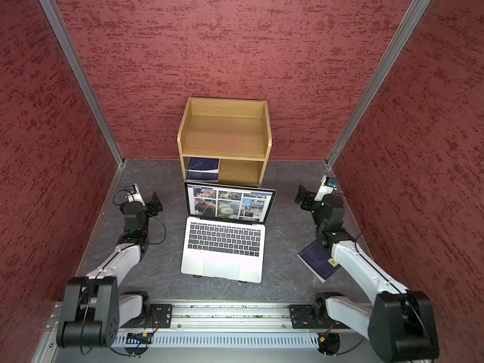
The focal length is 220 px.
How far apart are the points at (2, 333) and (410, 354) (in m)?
0.946
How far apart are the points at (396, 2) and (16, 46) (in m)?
1.175
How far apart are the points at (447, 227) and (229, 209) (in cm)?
64.5
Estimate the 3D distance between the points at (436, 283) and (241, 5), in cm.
106.5
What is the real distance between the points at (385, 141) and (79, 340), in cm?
113.6
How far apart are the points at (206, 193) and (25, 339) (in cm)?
69.2
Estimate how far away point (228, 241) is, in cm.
84.1
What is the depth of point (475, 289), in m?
0.571
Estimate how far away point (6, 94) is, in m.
0.590
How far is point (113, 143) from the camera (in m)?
1.155
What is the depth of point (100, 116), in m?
1.021
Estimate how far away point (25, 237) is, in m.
0.649
